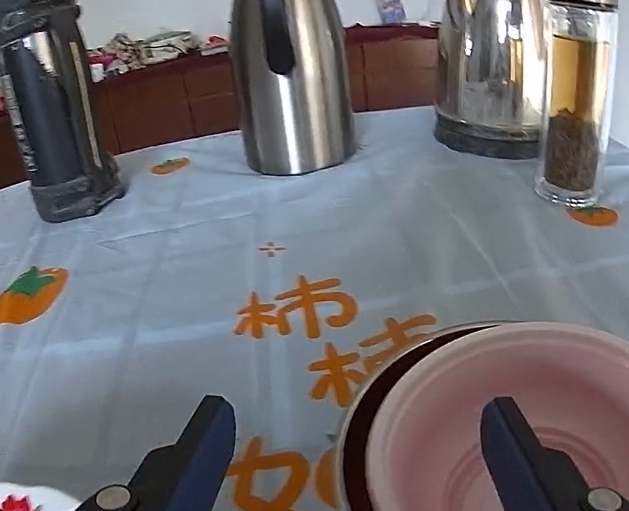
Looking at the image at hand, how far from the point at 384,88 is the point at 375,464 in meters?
2.151

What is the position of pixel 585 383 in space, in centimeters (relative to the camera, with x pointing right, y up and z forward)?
(10.9, -5.1, 16.3)

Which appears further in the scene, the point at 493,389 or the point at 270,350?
the point at 270,350

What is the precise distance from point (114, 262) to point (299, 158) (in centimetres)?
22.1

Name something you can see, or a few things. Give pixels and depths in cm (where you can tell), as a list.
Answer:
- pink bowl (617, 405): 15.0 cm
- persimmon-print tablecloth (121, 337): 30.9 cm
- electric kettle (496, 54): 45.9 cm
- glass tea bottle (577, 92)
- steel carafe (289, 61): 41.6 cm
- dark thermos (52, 84): 43.0 cm

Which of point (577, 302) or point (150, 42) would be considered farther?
point (150, 42)

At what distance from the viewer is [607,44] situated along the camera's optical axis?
0.310 metres

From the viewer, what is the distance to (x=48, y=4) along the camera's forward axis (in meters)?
0.387

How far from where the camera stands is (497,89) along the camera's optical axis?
47.6cm

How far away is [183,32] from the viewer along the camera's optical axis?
7.214ft

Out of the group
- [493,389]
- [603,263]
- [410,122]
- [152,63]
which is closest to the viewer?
[493,389]

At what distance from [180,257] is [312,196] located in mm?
142

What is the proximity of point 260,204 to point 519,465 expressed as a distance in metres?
0.394

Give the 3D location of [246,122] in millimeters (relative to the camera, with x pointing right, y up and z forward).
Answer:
(-77, 148, 509)

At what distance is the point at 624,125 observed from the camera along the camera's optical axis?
184.7 centimetres

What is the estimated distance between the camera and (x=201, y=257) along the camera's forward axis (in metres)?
0.385

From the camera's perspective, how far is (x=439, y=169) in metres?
0.476

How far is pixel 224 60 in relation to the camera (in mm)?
2002
